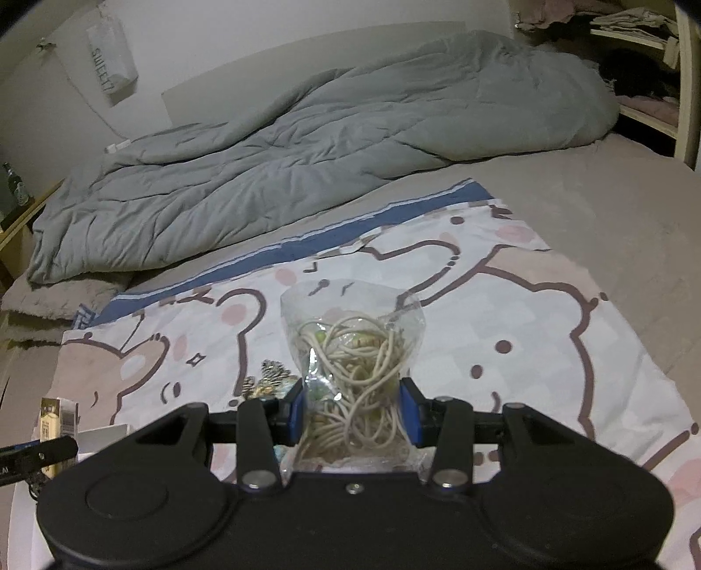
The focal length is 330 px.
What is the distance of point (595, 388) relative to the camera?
10.61 inches

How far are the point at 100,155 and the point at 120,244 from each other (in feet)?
1.506

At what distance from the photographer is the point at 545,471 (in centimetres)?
5.2

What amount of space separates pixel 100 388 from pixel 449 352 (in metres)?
0.585

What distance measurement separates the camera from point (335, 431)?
0.401 ft

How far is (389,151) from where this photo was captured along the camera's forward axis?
676mm

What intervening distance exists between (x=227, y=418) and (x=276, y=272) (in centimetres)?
46.0

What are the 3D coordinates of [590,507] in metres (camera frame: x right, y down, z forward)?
(0.042, 0.037, 0.039)

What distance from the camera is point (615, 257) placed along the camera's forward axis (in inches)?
15.48

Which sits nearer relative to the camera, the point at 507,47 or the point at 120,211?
the point at 120,211

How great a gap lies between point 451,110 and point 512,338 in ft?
2.085

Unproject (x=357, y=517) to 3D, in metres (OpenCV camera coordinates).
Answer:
(0.000, 0.036, 0.047)

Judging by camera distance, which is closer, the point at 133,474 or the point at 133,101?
the point at 133,474

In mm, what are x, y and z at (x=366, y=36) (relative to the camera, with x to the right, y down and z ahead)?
(31, -935, 857)

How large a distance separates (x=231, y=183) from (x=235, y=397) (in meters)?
0.528

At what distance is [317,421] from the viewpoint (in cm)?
12.4

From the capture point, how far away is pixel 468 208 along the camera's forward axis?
20.58 inches

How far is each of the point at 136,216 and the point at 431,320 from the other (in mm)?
714

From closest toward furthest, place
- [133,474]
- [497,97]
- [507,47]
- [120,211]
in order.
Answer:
[133,474] → [120,211] → [497,97] → [507,47]

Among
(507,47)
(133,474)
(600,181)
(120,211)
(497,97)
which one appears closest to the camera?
(133,474)

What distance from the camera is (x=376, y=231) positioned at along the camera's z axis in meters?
0.549

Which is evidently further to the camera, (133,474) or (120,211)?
(120,211)

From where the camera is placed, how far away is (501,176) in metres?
0.628
